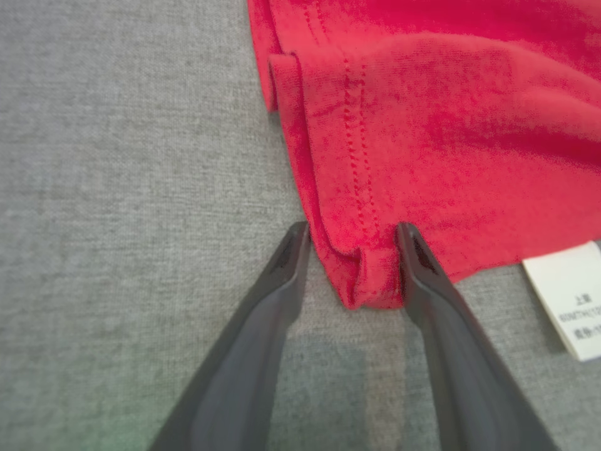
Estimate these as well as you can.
the care label at pixel <585, 300> / point <375, 120> distance (centimetres): 9
the care label at pixel <585, 300> distance from viewpoint (centimetres): 9
measured depth of point <168, 295> (centimetres): 8
point <221, 199> z-depth (centimetres): 9
estimated depth of point <320, 436> (centimetres): 8
point <551, 77> range from camera (centimetres): 9
